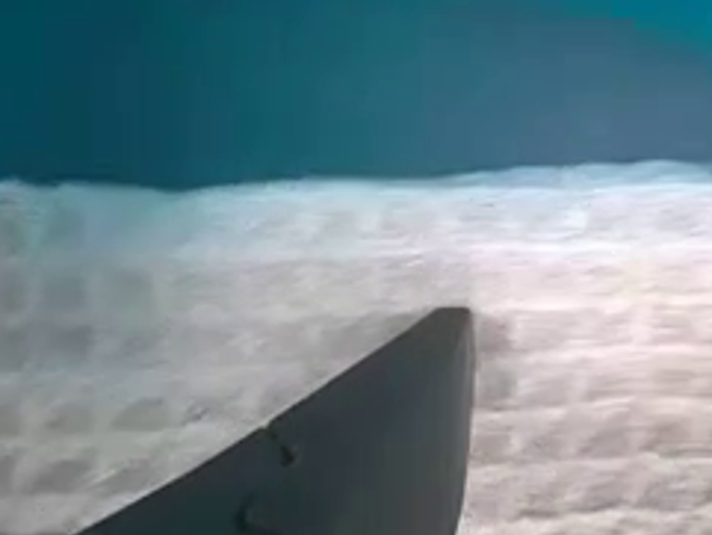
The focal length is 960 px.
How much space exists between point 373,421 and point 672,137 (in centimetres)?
6.4

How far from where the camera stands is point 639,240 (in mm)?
117

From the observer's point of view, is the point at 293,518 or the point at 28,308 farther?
the point at 28,308

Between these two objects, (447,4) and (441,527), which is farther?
(447,4)

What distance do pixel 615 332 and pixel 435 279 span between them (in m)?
0.024

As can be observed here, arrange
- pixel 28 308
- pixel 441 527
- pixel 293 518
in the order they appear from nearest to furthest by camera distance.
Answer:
1. pixel 293 518
2. pixel 441 527
3. pixel 28 308

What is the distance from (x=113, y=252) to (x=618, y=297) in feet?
0.195

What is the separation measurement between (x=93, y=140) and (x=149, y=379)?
29 mm

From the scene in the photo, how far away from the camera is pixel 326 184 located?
119 mm

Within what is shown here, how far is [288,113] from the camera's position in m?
0.121

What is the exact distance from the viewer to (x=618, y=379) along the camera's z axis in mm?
119

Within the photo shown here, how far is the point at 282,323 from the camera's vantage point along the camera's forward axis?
0.117 meters

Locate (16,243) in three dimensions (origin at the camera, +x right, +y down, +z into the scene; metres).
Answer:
(-0.036, -0.003, 0.115)

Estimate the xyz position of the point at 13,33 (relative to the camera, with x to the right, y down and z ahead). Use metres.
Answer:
(-0.039, -0.028, 0.121)

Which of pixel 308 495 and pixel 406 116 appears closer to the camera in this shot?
pixel 308 495

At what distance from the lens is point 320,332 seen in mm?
117

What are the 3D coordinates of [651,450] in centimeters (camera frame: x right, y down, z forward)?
(3.8, 2.4, 12.0)

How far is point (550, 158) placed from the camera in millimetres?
121

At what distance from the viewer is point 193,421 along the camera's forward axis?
0.118 meters

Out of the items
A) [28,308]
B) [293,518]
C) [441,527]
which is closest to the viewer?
[293,518]

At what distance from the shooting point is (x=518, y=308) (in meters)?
0.117
